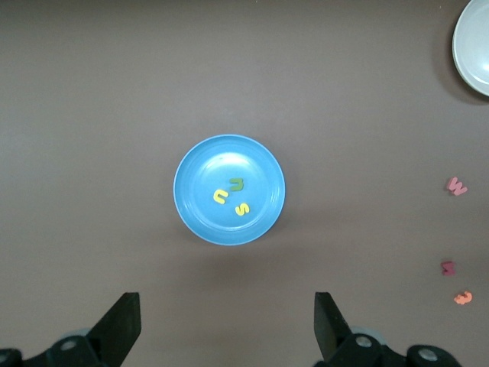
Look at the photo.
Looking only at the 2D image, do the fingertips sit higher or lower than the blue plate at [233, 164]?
lower
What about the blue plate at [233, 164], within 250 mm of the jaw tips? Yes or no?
no
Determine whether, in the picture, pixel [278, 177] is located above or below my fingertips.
above
